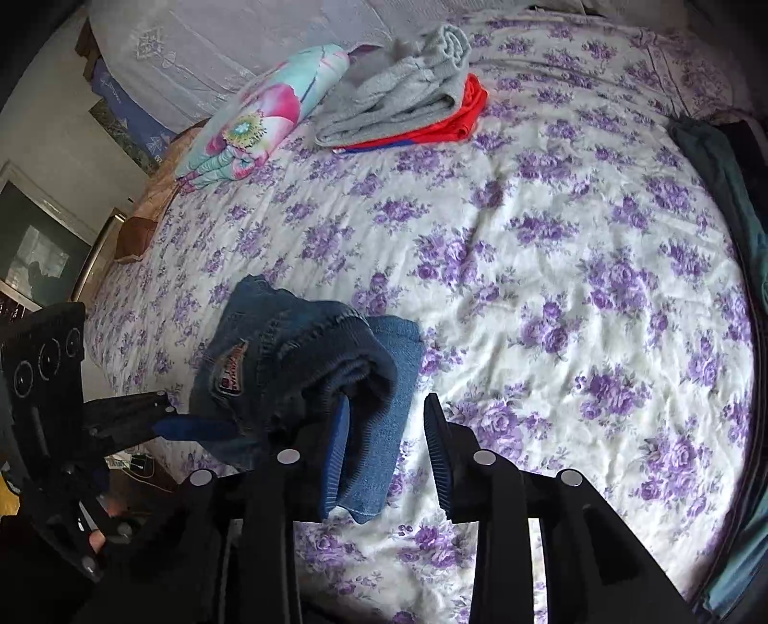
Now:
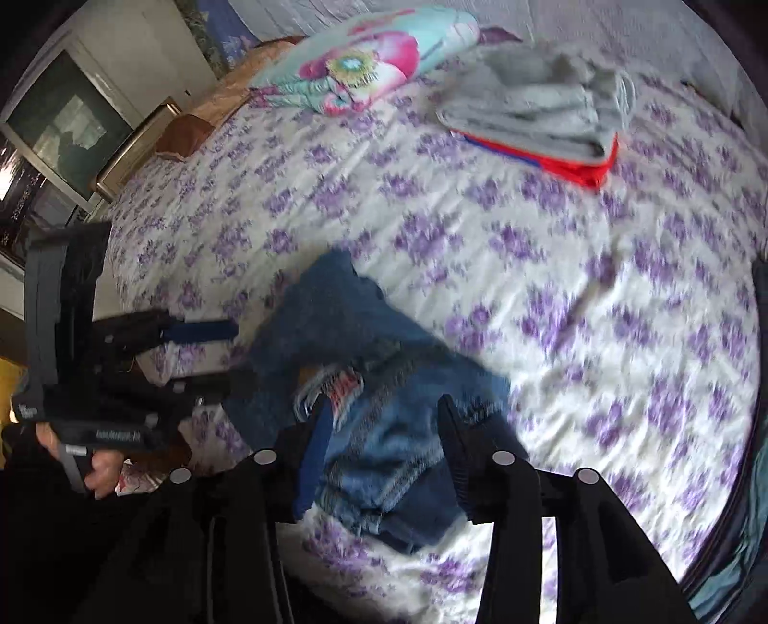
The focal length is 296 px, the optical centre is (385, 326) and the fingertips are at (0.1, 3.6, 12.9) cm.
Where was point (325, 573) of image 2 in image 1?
[310, 574]
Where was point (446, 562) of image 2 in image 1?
[421, 533]
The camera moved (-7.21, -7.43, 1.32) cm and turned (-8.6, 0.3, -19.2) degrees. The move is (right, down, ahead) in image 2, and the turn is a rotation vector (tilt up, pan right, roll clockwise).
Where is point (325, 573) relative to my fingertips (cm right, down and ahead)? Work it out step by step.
Same point in image 1: (310, 574)
Lens distortion: too large to triangulate
Depth: about 19.5 cm
Right of the camera: about -5.5 cm
Down from the camera: about 22.7 cm
From the fingertips = (right, down, depth) - fingertips = (-5.5, 22.7, 19.5) - (0.1, 3.6, 12.9) = (-5.6, 19.1, 6.6) cm
Between the fingers? no
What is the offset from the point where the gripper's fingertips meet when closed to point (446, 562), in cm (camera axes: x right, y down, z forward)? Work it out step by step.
Same point in image 1: (421, 533)
Lens distortion: too large to triangulate
Depth: about 18.4 cm
Right of the camera: about 5.1 cm
Down from the camera: about 19.8 cm
From the fingertips = (right, down, depth) - fingertips = (5.1, 19.8, 18.4) - (0.1, 3.6, 12.9) = (5.0, 16.2, 5.5) cm
Between the fingers? no
